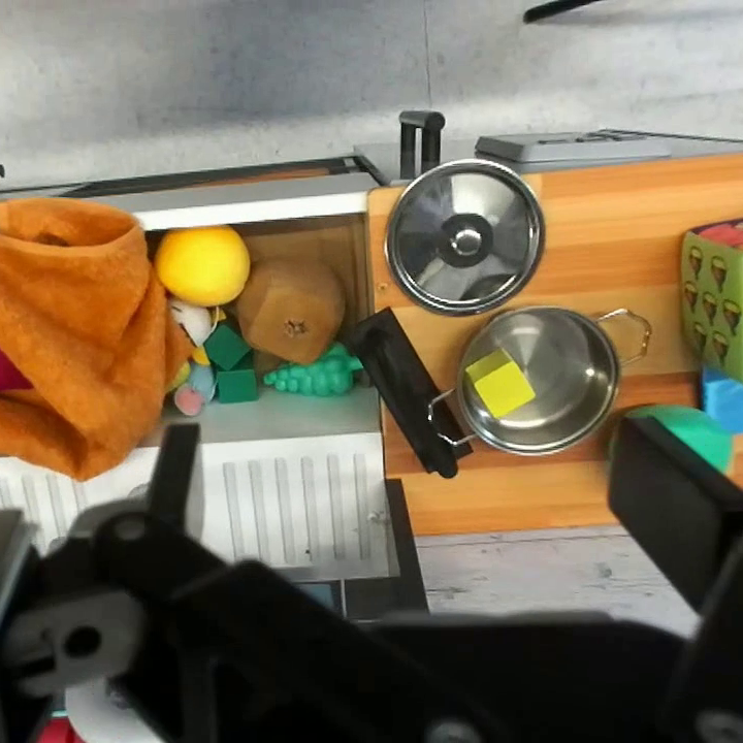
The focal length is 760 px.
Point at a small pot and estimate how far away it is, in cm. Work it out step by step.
Location: (555, 342)
Edges: (537, 455), (541, 307)
Span in the image = sqrt((541 - 537)^2 + (455 - 307)^2) = 148 px
Actual span ≈ 10.0 cm
Distance from the camera = focal length * actual span / span in the image = 760 * 10.0 / 148 = 51.4 cm
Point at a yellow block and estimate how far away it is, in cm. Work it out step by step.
Location: (505, 393)
Edges: (485, 357), (514, 408)
Span in the image = sqrt((514 - 485)^2 + (408 - 357)^2) = 59 px
Actual span ≈ 3.8 cm
Distance from the camera = focal length * actual span / span in the image = 760 * 3.8 / 59 = 48.9 cm
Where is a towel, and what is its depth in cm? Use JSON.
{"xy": [51, 282], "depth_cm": 49.4}
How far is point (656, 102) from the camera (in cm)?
100.9
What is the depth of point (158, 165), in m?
1.051
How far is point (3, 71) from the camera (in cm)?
101.6
